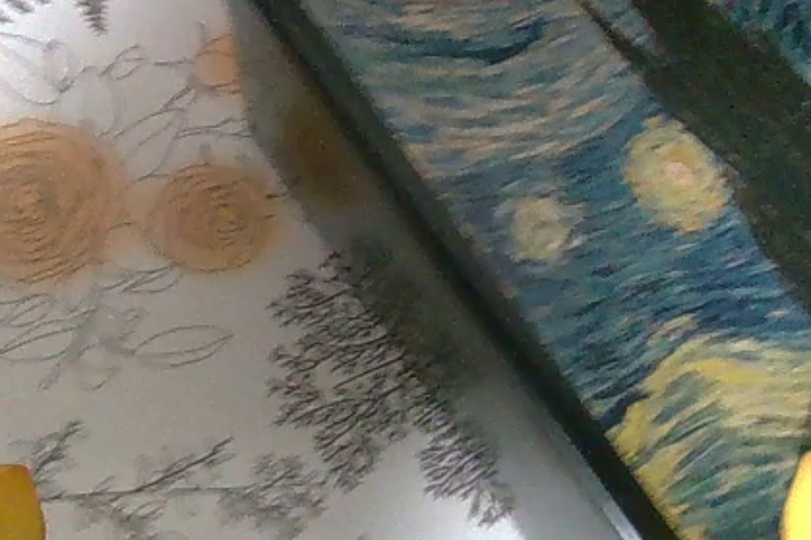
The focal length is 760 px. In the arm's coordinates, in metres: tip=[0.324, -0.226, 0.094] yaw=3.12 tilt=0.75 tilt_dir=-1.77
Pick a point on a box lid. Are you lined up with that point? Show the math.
Box lid: at (686, 84)
Going straight down, the gripper lands at: (357, 475)
Error right in the picture: about 0.038 m
Error up in the picture: about 0.054 m
Picture right, in the arm's axes = (cos(yaw), sin(yaw)) = (cos(3.12), sin(3.12)) = (-1.000, 0.022)
Picture up, in the arm's axes = (-sin(yaw), cos(yaw)) = (-0.022, -1.000)
Move = error right * picture right + error up * picture up = 0.038 * (-1.000, 0.022) + 0.054 * (-0.022, -1.000) = (-0.039, -0.053) m
Target = tip + move = (0.324, -0.226) + (-0.039, -0.053) = (0.285, -0.279) m
Distance to move = sqrt((-0.039)^2 + (-0.053)^2) = 0.066 m
Lined up (within 0.02 m)? 0.066 >= 0.02, so no
